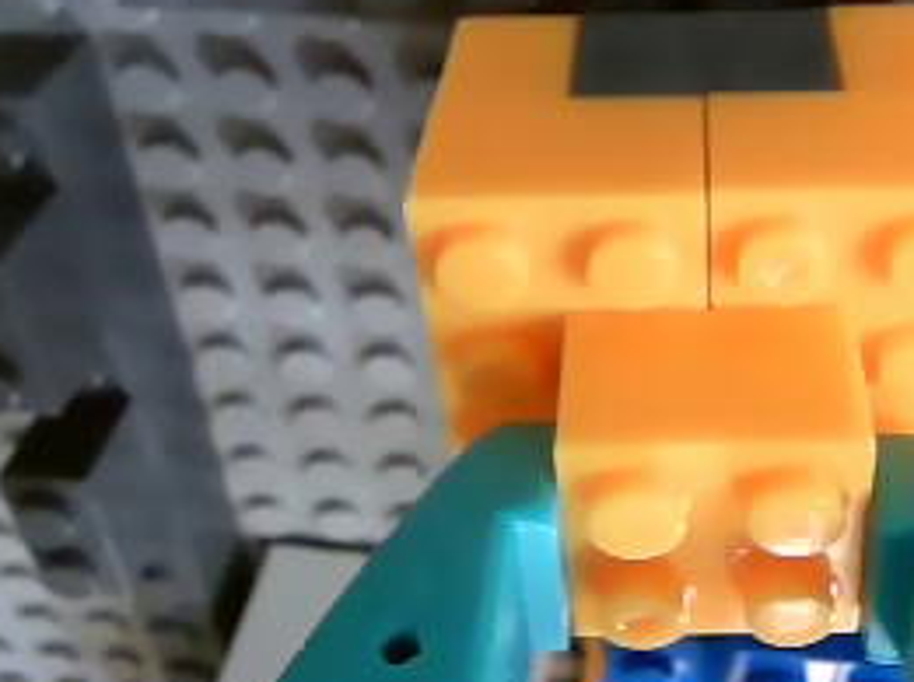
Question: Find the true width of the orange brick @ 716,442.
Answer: 0.6 inches.

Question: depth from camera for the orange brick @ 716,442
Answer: 2.7 inches.

